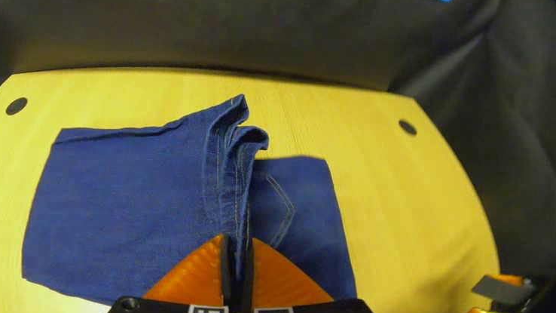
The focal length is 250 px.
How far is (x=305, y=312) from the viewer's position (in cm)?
7.3

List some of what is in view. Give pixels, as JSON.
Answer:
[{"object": "yellow table", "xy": [424, 210]}, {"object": "cuffs", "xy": [232, 130]}, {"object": "blue jeans", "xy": [115, 210]}]

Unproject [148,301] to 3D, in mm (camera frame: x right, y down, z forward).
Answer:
(-47, 66, 68)

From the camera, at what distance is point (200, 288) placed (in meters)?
0.09

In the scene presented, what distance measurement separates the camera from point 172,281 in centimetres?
9.3

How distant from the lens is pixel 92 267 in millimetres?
155

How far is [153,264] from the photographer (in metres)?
0.18

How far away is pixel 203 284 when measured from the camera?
9.4cm

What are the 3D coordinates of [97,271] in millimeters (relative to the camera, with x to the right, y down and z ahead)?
(-163, 128, 155)

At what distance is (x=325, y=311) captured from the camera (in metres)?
0.07

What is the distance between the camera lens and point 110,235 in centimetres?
18.1
